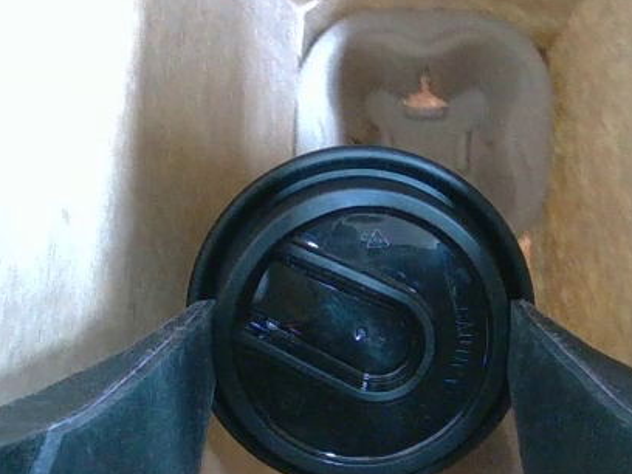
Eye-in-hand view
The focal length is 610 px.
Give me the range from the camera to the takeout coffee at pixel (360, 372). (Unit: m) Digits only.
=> 0.139
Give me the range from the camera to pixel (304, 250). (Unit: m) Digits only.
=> 0.139
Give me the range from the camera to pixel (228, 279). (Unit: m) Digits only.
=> 0.139
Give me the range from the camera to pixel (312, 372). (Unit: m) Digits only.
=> 0.139
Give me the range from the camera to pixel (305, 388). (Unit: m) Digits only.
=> 0.139
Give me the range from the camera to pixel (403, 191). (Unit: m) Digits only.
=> 0.140
